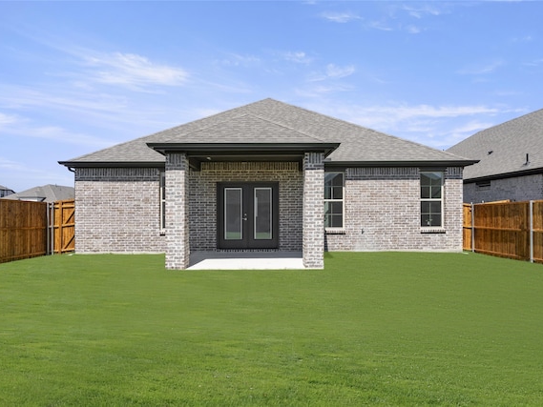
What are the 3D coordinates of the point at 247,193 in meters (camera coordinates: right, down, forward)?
(-0.98, -0.43, 18.72)

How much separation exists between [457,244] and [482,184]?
336 inches

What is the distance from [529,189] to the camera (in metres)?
21.9

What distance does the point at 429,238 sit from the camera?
62.2 ft

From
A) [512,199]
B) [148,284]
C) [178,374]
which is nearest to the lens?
[178,374]

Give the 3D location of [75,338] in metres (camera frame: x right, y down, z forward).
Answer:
(-2.57, 1.78, 5.99)

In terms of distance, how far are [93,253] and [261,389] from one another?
16.0 metres

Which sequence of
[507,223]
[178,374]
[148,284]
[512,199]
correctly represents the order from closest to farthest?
[178,374]
[148,284]
[507,223]
[512,199]

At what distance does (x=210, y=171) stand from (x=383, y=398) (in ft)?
50.3

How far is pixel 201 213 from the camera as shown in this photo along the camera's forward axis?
18.6m

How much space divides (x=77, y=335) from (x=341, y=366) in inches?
143

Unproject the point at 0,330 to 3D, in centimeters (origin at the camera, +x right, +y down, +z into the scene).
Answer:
(-383, 179, 646)

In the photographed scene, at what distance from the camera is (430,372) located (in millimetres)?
4713

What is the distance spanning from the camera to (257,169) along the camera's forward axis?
18715 mm

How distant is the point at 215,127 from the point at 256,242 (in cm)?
601

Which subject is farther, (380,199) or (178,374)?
(380,199)

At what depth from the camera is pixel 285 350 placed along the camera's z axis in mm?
5459

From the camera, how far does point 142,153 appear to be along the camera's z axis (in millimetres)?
18978

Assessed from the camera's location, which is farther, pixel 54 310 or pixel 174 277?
pixel 174 277

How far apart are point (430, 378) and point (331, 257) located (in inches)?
472

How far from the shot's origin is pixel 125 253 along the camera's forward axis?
1855 centimetres

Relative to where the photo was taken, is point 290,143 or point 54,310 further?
point 290,143

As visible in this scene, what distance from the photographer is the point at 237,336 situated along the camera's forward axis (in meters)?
6.12
